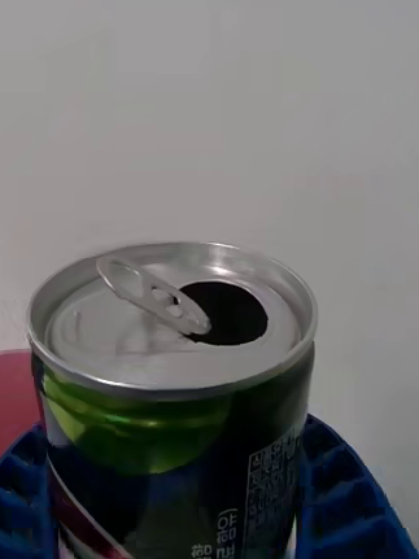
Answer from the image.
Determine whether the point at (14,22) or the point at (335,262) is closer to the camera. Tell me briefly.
the point at (335,262)
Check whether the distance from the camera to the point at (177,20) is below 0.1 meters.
no
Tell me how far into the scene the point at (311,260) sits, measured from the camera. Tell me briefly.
Maybe 0.254 meters.
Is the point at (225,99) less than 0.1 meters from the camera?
no
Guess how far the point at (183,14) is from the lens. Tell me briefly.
Looks like 0.240 meters.
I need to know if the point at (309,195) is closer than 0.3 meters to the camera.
yes
